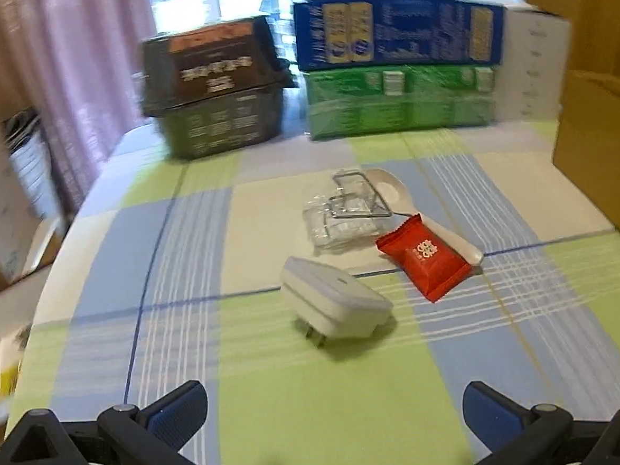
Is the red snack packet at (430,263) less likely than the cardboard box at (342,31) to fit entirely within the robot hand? No
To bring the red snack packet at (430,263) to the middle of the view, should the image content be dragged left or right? Left
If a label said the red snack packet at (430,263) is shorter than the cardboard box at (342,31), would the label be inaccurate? No
